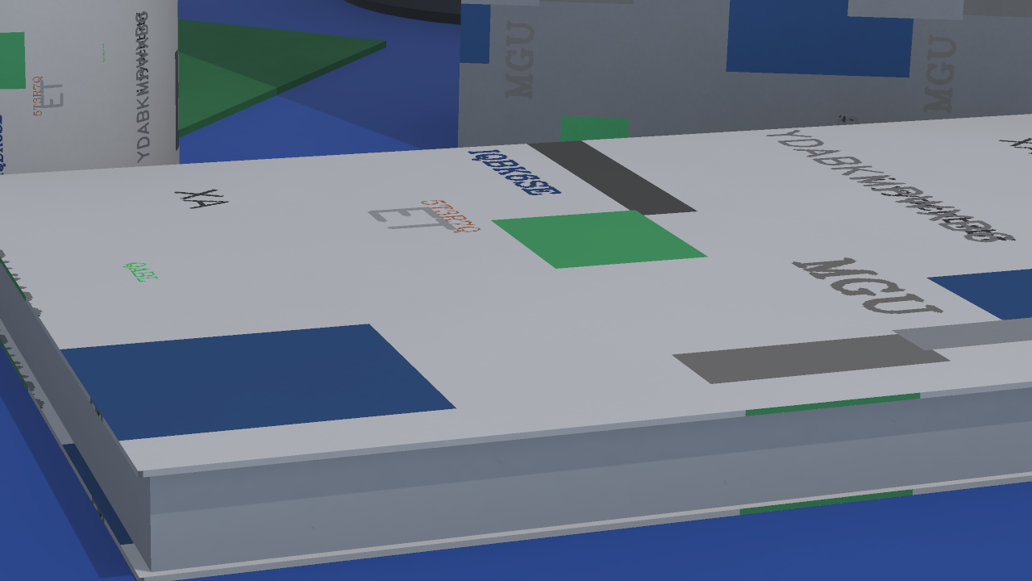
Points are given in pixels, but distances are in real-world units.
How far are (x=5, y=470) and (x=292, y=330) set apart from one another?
2.02 inches

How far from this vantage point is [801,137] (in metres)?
0.560

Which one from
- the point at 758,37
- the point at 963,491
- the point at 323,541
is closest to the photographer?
the point at 323,541

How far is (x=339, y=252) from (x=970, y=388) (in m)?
0.122

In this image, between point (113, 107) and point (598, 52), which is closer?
point (113, 107)

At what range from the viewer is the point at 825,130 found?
568 millimetres

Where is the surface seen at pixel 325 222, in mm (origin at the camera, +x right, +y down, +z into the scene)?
(-36, -13, 482)

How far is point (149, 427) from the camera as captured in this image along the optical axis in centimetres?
37.2

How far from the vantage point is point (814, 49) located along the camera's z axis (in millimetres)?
591

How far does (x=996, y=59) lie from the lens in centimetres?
59.1

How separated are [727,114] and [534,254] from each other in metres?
0.143

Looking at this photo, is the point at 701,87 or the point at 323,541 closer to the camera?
the point at 323,541

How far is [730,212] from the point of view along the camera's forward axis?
497 mm

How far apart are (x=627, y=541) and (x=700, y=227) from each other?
0.386ft

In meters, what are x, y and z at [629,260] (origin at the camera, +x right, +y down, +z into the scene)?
(0.020, -0.005, 0.463)

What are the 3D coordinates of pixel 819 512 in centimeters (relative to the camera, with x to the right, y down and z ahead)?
(4.6, 3.4, 39.4)

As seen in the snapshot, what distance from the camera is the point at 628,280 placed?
1.479ft

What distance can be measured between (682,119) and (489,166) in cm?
8.3

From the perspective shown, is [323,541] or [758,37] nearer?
[323,541]

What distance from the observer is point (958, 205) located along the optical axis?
0.508m

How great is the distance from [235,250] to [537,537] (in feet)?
0.351

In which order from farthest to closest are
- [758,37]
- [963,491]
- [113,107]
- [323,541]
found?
[758,37], [113,107], [963,491], [323,541]

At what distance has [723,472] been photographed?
0.390 meters
